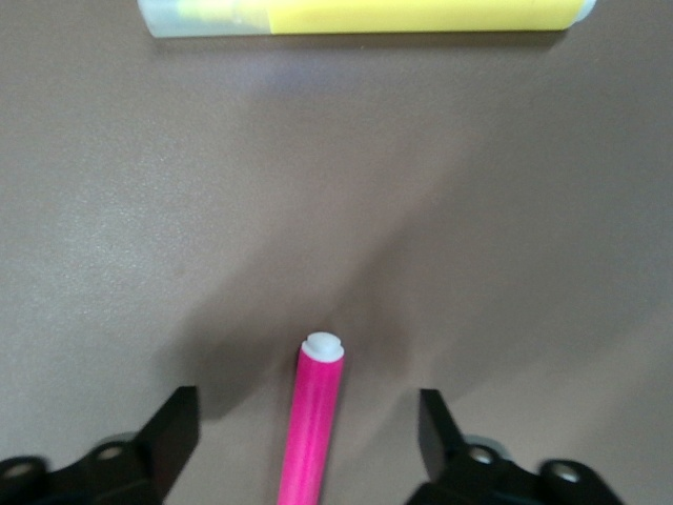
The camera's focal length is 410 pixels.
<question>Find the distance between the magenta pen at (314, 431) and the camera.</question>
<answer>The magenta pen at (314, 431) sits about 0.149 metres away.</answer>
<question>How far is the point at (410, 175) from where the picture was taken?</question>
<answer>The point at (410, 175) sits about 0.139 metres away.</answer>
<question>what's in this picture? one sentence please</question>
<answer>a robot gripper's two black fingers are open over a plain greyish surface, with a bright pink pen-like stick with a white end between them and a yellow marker-like object with a clear end lying at the top.</answer>
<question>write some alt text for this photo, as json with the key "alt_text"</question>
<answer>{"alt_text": "wrist camera view of an open black gripper with a pink pen-like object between its fingers and a yellow marker-like object further off on a plain grey-brown surface"}</answer>
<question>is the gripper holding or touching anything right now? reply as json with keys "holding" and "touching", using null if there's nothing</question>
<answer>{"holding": null, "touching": null}</answer>
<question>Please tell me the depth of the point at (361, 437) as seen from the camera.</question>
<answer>0.161 metres.</answer>
